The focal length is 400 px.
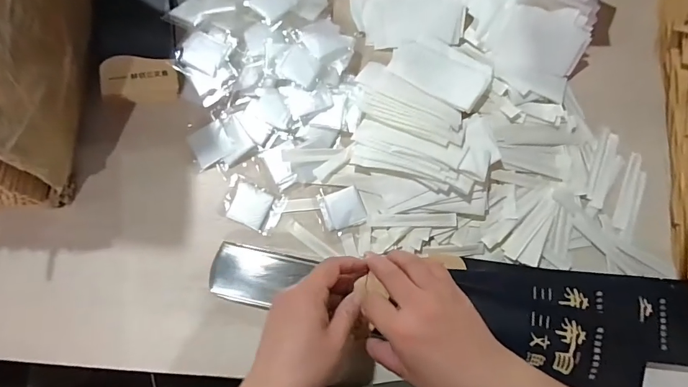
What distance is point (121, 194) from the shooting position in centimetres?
41.9

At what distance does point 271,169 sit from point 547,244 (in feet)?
0.992

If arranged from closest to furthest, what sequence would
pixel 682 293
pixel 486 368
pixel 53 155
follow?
pixel 486 368 → pixel 53 155 → pixel 682 293

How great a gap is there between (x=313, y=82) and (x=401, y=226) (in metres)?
0.178

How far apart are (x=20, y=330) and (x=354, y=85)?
1.361 ft

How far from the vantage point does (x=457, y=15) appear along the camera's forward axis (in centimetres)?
44.9

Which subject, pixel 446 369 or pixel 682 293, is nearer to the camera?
pixel 446 369

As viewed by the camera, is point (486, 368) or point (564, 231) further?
point (564, 231)

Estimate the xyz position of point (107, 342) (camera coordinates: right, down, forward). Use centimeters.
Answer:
(-23.2, 14.6, 39.1)

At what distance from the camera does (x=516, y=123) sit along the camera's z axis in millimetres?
436

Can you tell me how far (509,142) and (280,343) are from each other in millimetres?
315

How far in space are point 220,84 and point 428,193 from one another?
0.802ft

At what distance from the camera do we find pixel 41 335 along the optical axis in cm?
39.1

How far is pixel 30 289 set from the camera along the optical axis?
39.6cm

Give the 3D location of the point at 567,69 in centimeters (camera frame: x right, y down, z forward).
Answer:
(24.9, -13.9, 44.4)

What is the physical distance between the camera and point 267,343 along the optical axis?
0.317 m

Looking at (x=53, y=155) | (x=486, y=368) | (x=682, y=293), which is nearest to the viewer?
(x=486, y=368)

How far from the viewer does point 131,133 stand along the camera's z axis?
1.400 feet

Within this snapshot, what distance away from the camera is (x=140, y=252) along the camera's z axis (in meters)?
0.409

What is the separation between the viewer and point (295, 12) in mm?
441

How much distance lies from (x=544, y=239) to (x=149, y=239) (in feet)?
1.343

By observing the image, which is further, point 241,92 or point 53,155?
point 241,92

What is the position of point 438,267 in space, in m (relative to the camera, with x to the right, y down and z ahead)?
(0.083, 0.065, 0.351)
